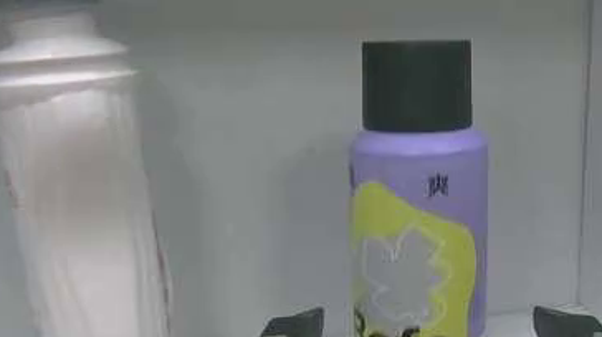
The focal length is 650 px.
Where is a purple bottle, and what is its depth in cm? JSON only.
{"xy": [419, 154], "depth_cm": 19.2}
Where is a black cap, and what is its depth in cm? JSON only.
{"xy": [415, 80], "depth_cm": 19.1}
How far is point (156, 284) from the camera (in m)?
0.19
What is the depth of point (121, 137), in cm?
17.7
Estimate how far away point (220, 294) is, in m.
0.26
